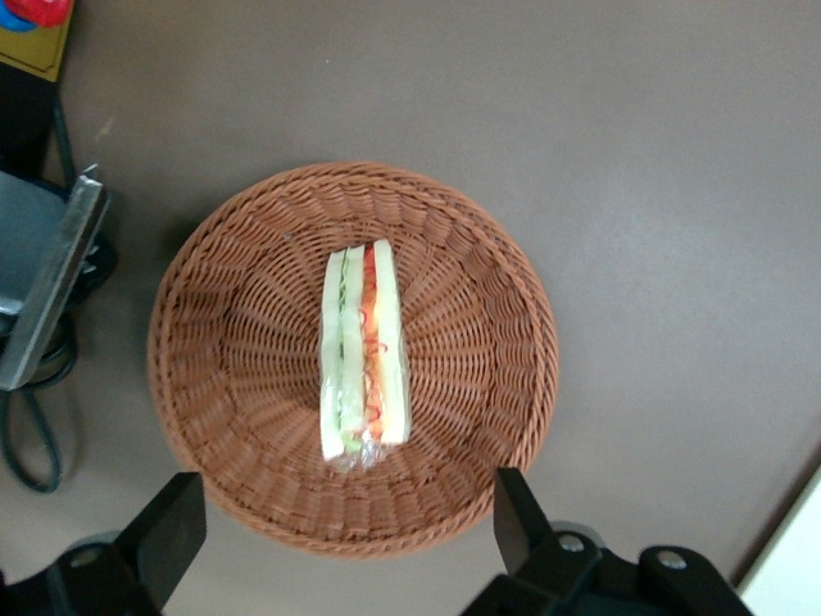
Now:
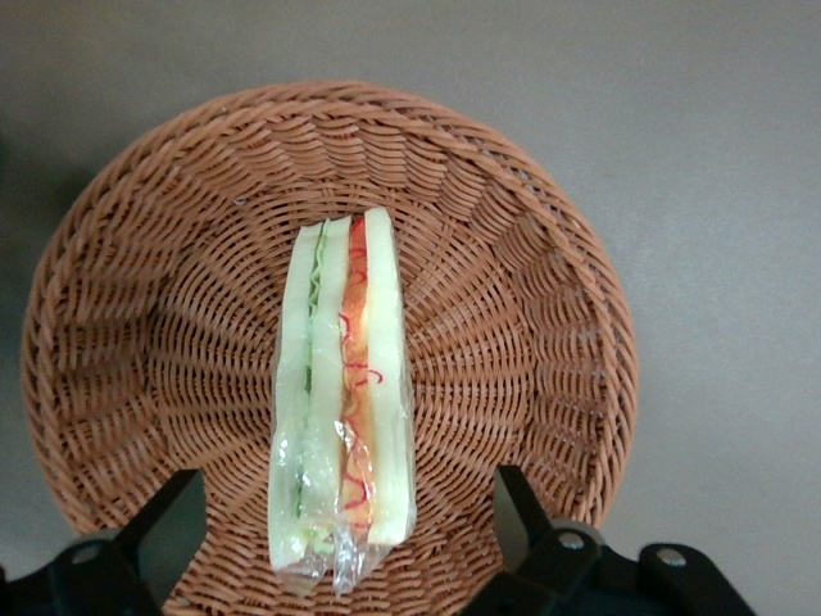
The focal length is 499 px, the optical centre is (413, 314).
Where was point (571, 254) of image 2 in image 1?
[509, 269]
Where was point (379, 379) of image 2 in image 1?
[385, 348]
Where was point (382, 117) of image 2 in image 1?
[384, 184]
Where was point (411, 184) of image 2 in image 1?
[404, 222]
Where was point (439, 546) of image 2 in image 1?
[431, 477]
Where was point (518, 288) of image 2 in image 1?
[480, 290]
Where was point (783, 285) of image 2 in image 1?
[669, 284]
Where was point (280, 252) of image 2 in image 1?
[316, 269]
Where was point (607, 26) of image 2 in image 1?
[536, 110]
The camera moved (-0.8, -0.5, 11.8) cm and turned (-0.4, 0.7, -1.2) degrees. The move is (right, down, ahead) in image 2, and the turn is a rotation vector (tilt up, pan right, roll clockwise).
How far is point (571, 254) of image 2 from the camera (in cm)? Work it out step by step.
Match in image 1: (509, 269)
Lens distortion: small
Corrected for the turn = (509, 269) rotated by (0.4, -0.7, 1.2) degrees = (504, 268)
Parallax in x = 504 - 571 = -67 px
Pixels from centre = 504 - 413 = 91 px
Depth = (focal length * move right - pixels from centre * move ahead) / parallax = (499 * (-0.8) - 91 * 11.8) / (-67) = (-399.2 - 1073.8) / (-67) = -1473 / (-67) = 22.0 cm
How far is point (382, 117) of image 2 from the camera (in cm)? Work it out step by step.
Match in image 1: (384, 184)
Lens distortion: small
Corrected for the turn = (384, 184) rotated by (0.4, -0.7, 1.2) degrees = (381, 180)
Parallax in y = 180 - 117 = 63 px
Pixels from centre = 180 - 314 = -134 px
Depth = (focal length * move down - pixels from centre * move ahead) / parallax = (499 * (-0.5) - (-134) * 11.8) / 63 = (-249.5 - (-1581.2)) / 63 = 1331.7 / 63 = 21.1 cm
